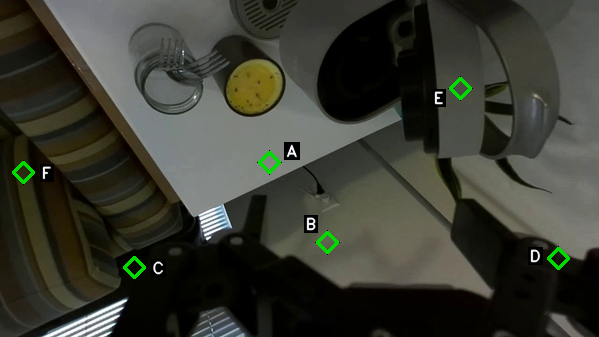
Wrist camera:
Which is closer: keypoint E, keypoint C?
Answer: keypoint E
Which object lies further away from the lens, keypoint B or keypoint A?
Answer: keypoint B
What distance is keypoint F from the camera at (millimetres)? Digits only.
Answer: 648
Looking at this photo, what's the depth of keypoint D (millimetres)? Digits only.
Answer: 111
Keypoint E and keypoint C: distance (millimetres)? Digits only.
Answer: 1023
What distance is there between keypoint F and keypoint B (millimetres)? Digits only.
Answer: 807
